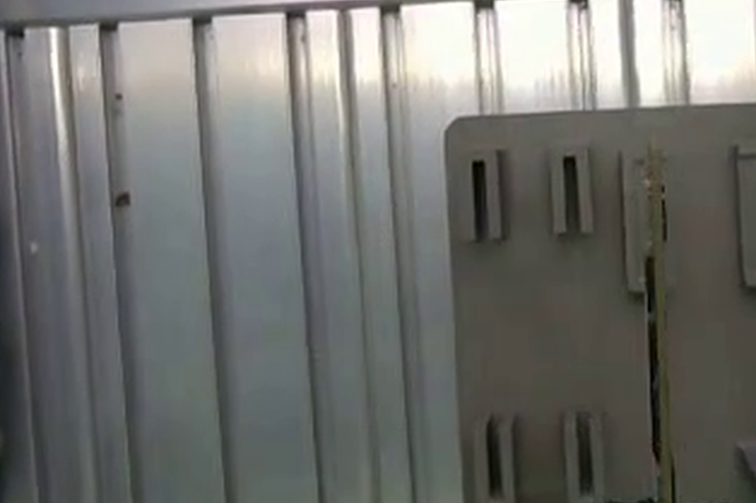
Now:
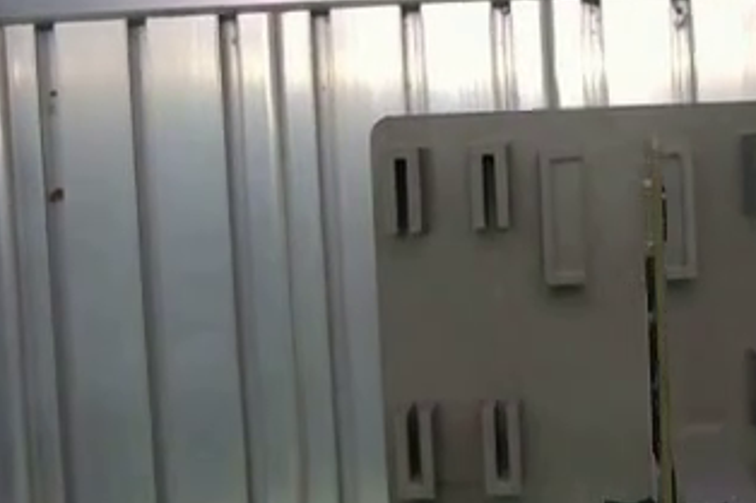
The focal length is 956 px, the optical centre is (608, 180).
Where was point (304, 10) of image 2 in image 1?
[374, 7]
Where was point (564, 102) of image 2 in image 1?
[645, 101]
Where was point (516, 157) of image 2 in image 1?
[597, 159]
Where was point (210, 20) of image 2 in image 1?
[278, 18]
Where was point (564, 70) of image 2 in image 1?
[645, 68]
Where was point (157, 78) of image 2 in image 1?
[224, 78]
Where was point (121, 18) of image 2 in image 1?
[186, 17]
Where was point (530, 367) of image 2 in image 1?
[612, 377]
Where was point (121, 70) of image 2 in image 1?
[187, 71]
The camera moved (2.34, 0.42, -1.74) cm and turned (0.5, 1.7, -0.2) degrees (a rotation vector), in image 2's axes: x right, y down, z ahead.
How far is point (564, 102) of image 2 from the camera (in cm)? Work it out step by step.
In image 1: (645, 101)
Lens distortion: small
Corrected for the turn = (645, 101) rotated by (-0.5, -1.7, 0.2) degrees = (617, 110)
Parallax in x = 617 − 564 = 53 px
Pixels from centre = 617 − 608 = 9 px
Depth = (focal length × move right − pixels from centre × move ahead) / parallax = (956 × 2.34 − 9 × (-1.74)) / 53 = (2237.04 − (-15.66)) / 53 = 2252.7 / 53 = 42.5 cm
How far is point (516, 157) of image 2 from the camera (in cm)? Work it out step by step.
In image 1: (597, 159)
Lens distortion: small
Corrected for the turn = (597, 159) rotated by (-0.5, -1.7, 0.2) degrees = (569, 167)
Parallax in x = 569 − 516 = 53 px
Pixels from centre = 569 − 608 = -39 px
Depth = (focal length × move right − pixels from centre × move ahead) / parallax = (956 × 2.34 − (-39) × (-1.74)) / 53 = (2237.04 − 67.86) / 53 = 2169.18 / 53 = 40.9 cm
